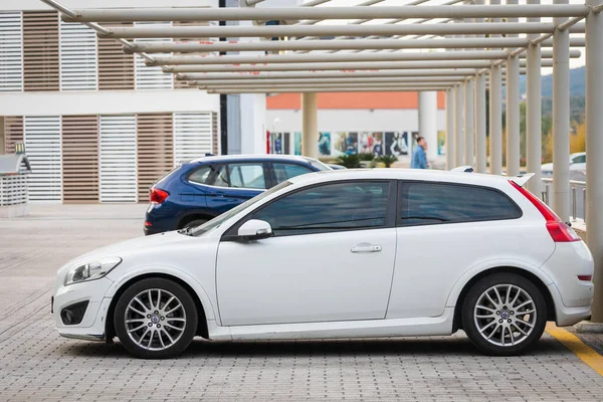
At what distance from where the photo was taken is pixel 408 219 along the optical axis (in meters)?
8.88

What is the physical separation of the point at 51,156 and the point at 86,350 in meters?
27.9

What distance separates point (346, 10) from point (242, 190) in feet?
14.3

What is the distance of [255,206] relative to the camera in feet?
29.3

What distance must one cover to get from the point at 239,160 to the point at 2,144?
26.7m

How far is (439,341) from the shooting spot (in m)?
9.61

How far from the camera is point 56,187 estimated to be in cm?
3656

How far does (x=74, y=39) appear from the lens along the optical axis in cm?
3581

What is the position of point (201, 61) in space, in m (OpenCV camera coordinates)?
(-1.57, -2.19, 18.52)

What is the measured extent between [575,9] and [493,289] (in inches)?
126

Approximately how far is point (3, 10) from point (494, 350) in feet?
96.5

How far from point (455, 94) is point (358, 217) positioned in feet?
70.4

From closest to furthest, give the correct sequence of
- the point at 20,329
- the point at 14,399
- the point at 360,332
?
the point at 14,399, the point at 360,332, the point at 20,329

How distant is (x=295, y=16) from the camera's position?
12.3 m

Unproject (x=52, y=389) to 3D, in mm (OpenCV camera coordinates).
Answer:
(-1616, 1224, 7656)

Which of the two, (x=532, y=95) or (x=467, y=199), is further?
(x=532, y=95)

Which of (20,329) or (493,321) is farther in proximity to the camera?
(20,329)

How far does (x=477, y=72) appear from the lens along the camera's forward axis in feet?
79.5

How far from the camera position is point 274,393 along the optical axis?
741 centimetres

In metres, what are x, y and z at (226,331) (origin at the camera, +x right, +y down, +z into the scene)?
(-0.56, 0.97, 8.74)

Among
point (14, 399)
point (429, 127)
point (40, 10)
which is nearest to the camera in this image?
point (14, 399)

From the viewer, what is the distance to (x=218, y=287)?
28.6ft

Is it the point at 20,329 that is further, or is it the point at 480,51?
the point at 480,51
